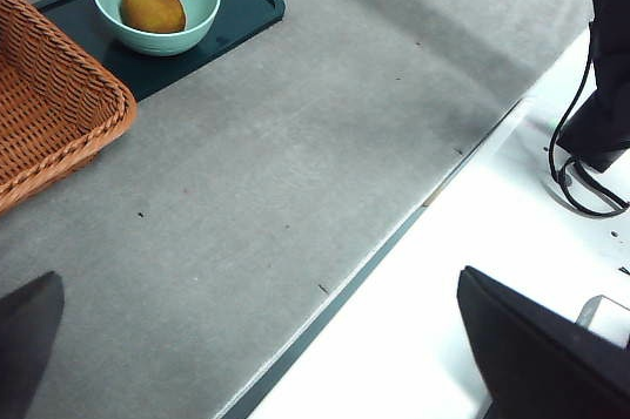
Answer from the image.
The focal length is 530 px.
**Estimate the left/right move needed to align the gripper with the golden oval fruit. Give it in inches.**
left 4.2

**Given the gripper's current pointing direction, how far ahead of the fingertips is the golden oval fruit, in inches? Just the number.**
16.8

